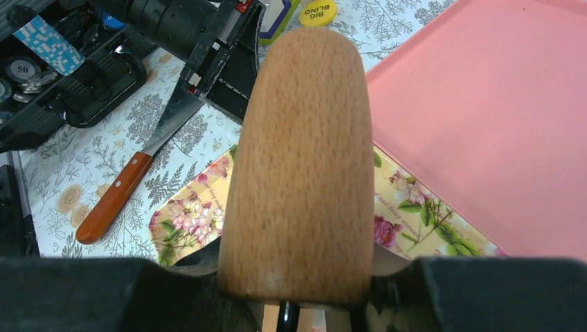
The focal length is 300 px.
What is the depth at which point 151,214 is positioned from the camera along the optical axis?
323mm

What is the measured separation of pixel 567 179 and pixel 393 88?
0.506 ft

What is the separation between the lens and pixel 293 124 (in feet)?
0.225

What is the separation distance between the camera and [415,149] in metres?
0.258

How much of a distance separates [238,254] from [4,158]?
2.023 feet

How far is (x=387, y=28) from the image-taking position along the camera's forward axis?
0.338 m

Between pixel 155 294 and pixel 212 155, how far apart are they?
0.310 meters

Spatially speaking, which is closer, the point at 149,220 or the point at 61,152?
the point at 149,220

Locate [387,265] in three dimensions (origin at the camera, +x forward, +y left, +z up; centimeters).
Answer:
(7.1, -2.2, -2.3)

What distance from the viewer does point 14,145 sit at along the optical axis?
43.4 cm

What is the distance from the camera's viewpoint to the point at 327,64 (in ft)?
0.251

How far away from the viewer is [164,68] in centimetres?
44.7

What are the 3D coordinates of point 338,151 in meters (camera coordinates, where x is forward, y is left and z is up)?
(0.068, -0.009, 0.004)

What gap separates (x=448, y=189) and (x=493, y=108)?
0.085m

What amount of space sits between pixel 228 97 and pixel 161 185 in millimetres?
137

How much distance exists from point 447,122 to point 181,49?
9.30 inches

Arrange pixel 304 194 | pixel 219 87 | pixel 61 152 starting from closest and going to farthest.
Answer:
pixel 304 194 → pixel 219 87 → pixel 61 152

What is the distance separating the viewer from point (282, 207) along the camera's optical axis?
6.2 centimetres

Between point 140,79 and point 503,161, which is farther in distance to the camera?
point 140,79

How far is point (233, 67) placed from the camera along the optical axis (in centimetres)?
27.0

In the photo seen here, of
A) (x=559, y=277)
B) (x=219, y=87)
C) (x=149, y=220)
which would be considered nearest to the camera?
(x=559, y=277)

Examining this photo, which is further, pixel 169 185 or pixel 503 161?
pixel 169 185

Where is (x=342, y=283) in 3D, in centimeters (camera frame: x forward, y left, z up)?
(6.0, -0.9, -2.3)
